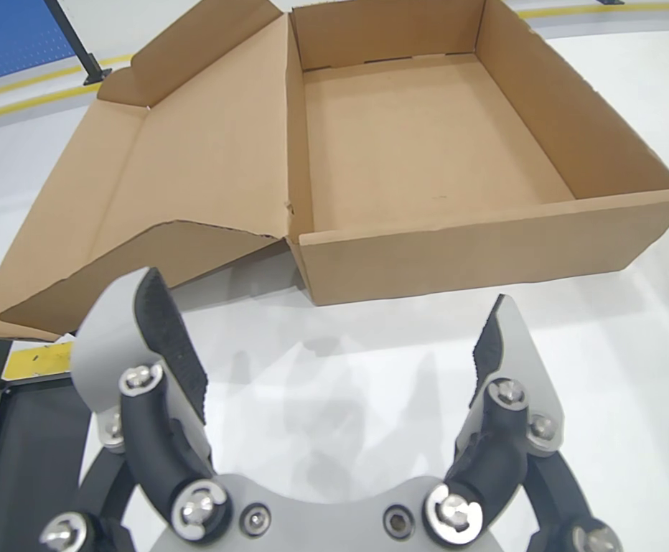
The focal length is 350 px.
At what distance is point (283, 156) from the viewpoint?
0.707 ft

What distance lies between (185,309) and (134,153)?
22.8 centimetres

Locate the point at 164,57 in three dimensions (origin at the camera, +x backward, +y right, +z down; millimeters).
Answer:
(-358, -186, -239)

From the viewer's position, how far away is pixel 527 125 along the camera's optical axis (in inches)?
12.40

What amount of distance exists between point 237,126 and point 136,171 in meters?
0.143

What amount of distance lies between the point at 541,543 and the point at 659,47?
0.588m

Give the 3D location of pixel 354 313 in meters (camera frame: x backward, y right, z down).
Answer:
(-0.230, 0.013, 0.025)

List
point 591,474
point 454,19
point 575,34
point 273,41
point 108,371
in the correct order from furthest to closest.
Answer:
point 575,34 > point 454,19 > point 273,41 > point 591,474 > point 108,371

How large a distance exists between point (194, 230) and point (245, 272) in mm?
93

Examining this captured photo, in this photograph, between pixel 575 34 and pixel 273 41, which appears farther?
pixel 575 34

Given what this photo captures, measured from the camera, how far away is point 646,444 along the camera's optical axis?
0.571ft

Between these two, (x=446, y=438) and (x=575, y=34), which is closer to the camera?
(x=446, y=438)

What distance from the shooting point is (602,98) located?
22.9 centimetres

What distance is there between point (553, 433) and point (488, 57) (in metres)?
0.405

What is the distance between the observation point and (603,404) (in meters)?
0.187

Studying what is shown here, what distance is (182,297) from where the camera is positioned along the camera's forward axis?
247 millimetres

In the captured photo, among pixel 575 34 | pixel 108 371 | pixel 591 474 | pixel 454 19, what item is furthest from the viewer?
pixel 575 34

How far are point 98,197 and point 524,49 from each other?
421 millimetres

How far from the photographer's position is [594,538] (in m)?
0.066

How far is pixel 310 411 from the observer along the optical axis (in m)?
0.196

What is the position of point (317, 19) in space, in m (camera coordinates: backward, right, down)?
(-0.352, -0.017, -0.267)

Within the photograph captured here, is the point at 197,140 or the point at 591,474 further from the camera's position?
the point at 197,140

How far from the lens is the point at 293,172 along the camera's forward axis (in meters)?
0.227
